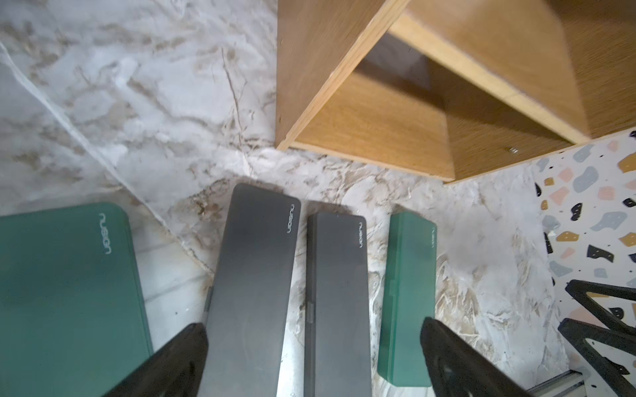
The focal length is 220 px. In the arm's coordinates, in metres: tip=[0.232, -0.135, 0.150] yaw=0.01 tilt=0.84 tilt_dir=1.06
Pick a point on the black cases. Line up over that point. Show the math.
Black cases: pixel (251, 275)
Spot straight below the gripper: (249, 298)
Gap right in the image: about 0.000 m
Gap up in the image: about 0.018 m
Image right, in the arm's axes = (cos(yaw), sin(yaw)) = (cos(0.01), sin(0.01)) = (1.000, 0.010)
Image up, in the arm's axes = (-sin(yaw), cos(yaw)) = (-0.010, 1.000)
Move = gap right * image right + gap up * image up = 0.000 * (1.000, 0.010) + 0.018 * (-0.010, 1.000) = (0.000, 0.018) m
Goal = tip + move = (0.232, -0.135) + (0.000, 0.018) = (0.232, -0.117) m
Length of the move = sqrt(0.000^2 + 0.018^2) = 0.018 m
Lined up already (within 0.02 m)? 0.018 < 0.02, so yes
